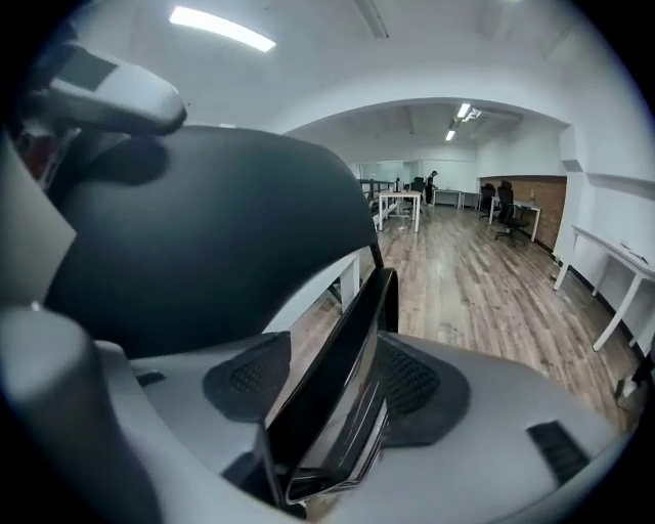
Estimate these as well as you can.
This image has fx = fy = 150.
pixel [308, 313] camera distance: 1.23 metres
